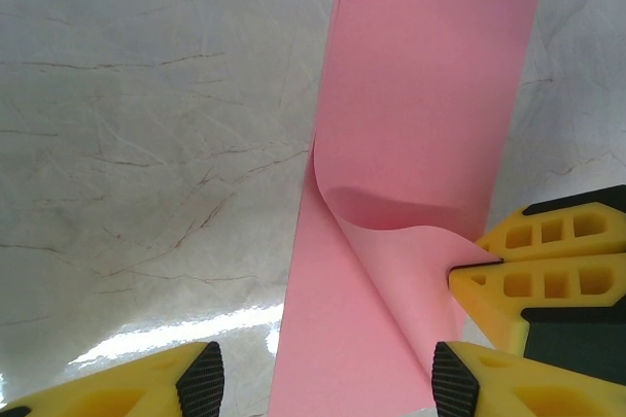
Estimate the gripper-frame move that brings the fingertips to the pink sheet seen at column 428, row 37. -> 1.5 in right / 2.5 in up / 3.6 in forward
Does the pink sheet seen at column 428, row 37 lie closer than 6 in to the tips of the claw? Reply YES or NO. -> YES
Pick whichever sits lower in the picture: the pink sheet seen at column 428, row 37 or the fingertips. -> the fingertips
